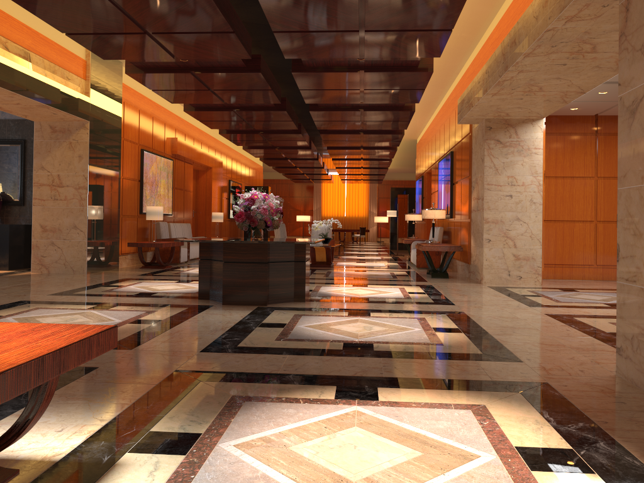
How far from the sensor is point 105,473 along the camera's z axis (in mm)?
2067

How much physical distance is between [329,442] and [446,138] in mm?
11503

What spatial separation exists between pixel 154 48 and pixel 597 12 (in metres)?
5.42

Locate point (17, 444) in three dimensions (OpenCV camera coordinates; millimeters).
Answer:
(-1264, 937, 2312)

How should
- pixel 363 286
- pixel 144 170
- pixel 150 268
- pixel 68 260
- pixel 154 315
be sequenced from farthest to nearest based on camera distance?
pixel 144 170, pixel 150 268, pixel 68 260, pixel 363 286, pixel 154 315

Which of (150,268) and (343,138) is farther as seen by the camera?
(343,138)

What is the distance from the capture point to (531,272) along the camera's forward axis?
9111 mm

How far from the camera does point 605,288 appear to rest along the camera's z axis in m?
8.74

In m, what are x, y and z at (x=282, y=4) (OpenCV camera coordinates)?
(-0.43, -2.29, 5.93)

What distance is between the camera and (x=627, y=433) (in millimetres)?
2550

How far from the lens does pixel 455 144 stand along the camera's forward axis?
11876 mm

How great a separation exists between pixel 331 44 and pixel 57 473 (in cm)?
621

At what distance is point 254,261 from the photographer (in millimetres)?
6376

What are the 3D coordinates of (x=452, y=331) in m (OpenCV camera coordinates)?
(1.16, 1.00, 4.97)

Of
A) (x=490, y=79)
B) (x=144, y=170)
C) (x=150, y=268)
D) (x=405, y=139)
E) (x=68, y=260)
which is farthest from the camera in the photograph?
(x=405, y=139)

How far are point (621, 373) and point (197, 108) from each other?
388 inches

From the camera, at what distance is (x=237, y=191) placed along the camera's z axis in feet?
71.8

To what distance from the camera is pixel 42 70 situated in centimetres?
868

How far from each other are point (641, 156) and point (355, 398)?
2.19m

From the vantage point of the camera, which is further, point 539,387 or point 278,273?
point 278,273

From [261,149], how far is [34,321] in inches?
502

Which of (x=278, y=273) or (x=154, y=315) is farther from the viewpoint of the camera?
(x=278, y=273)

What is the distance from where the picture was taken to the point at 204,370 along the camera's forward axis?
11.6 ft
